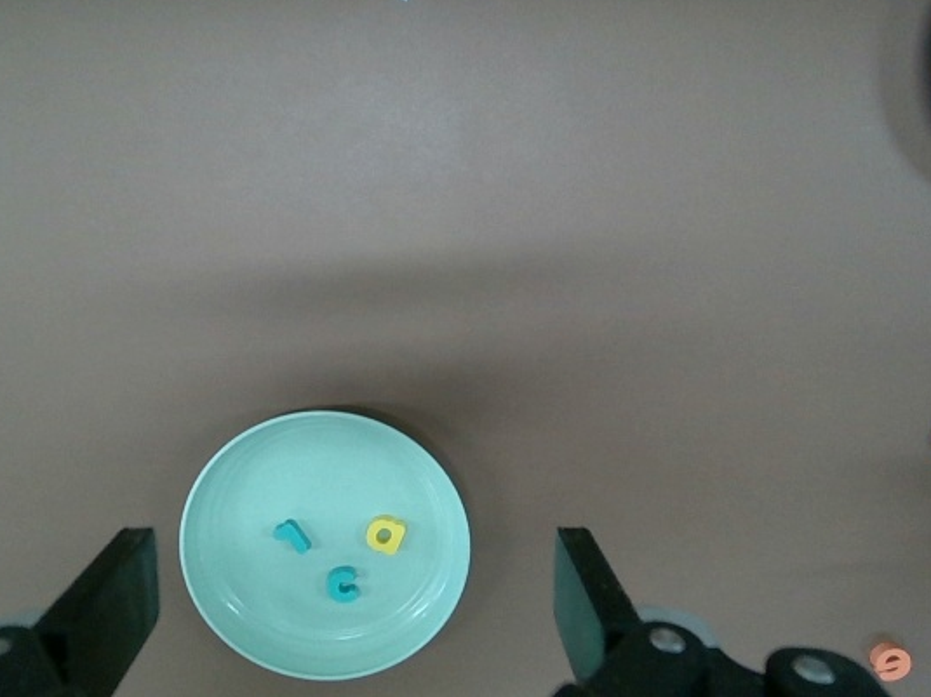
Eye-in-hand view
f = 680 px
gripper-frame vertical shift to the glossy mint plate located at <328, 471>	Down: 9.4 cm
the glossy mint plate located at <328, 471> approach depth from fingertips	29.9 cm
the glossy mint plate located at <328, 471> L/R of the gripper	Left
